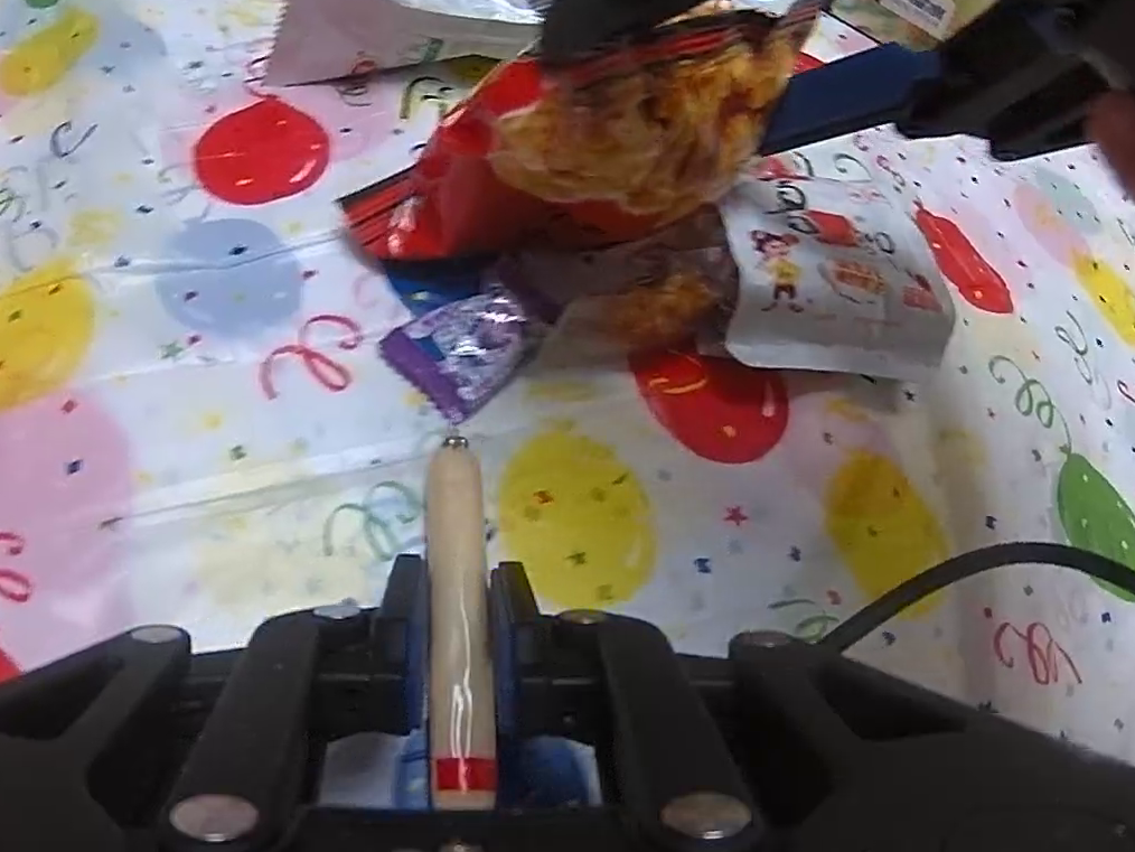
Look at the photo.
Prompt: To push the white cartoon packet seen at [838, 280] off the farther of the photo's left and right edges, which side of it do I poke, right or left?
Response: Right

Prompt: A pointer held at the purple packet seen at [459, 355] should indicate the white cartoon packet seen at [838, 280]. Which way in the image does it aim horizontally, right or left?
Response: Right

